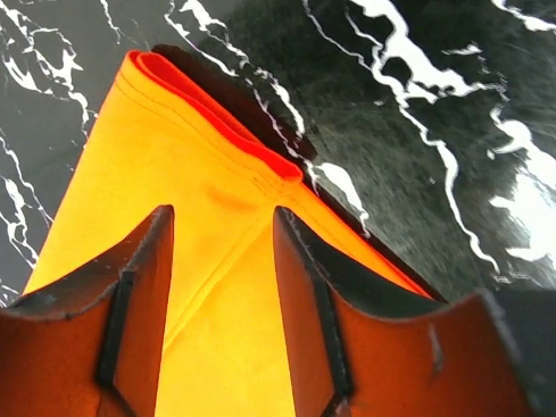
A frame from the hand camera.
Input: Would a 26 millimetres advance of the TCP along its approach vector fall short of the orange cloth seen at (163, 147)? (Y/N)
Output: Y
Input: What direction, left or right, puts the gripper in line with the orange cloth? Reply in plain English.
Output: From what I can see, left.
